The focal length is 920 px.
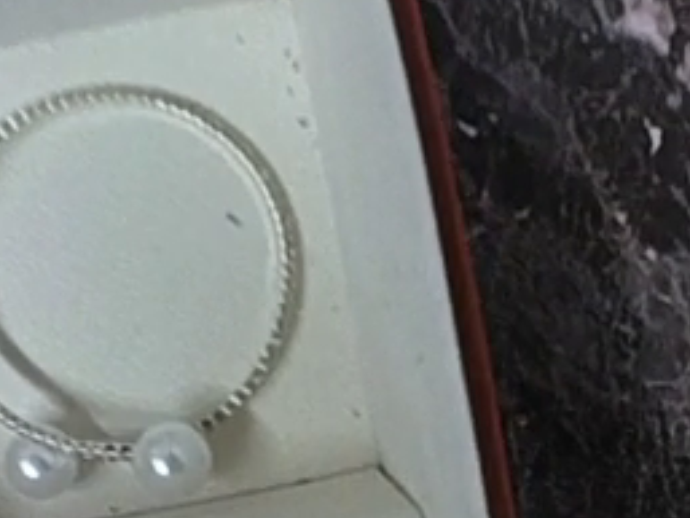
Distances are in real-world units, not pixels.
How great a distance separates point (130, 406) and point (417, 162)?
70mm

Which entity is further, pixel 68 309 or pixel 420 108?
pixel 68 309

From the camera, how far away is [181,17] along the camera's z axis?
0.469 feet

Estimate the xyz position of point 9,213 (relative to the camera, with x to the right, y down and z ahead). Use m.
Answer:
(-0.052, -0.007, 0.138)

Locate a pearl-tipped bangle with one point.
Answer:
(106, 277)

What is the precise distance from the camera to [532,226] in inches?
6.16

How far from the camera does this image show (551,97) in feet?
0.518

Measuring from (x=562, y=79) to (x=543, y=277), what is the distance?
35 mm

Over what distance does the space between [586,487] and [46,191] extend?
0.104 meters

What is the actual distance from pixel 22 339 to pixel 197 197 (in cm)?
3.5

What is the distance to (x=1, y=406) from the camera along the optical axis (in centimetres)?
13.6

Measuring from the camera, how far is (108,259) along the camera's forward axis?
0.459 ft

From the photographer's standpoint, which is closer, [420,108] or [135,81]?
[420,108]

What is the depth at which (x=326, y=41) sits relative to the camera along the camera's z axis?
0.123 meters

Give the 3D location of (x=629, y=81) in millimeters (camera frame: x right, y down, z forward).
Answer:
(52, -32, 160)

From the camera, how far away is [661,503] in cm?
15.8

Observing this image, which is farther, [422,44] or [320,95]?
[320,95]

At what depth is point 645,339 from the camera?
0.521ft
